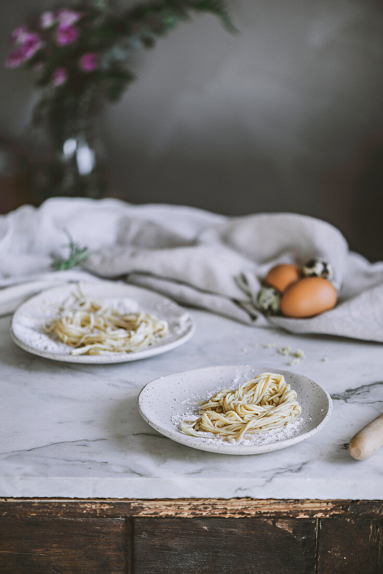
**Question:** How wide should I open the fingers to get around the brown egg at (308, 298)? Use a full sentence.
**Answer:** The brown egg at (308, 298) measures 4 centimeters across.

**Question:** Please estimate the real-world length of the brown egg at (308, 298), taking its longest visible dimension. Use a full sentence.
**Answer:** The overall length of the brown egg at (308, 298) works out to 6 centimeters.

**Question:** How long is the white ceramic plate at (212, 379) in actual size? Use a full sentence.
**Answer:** The true length of the white ceramic plate at (212, 379), not its pixel size, is 15 centimeters.

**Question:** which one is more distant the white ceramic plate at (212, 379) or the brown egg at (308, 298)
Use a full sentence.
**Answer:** Looking at the white ceramic plate at (212, 379) and the brown egg at (308, 298), the one further back is the brown egg.

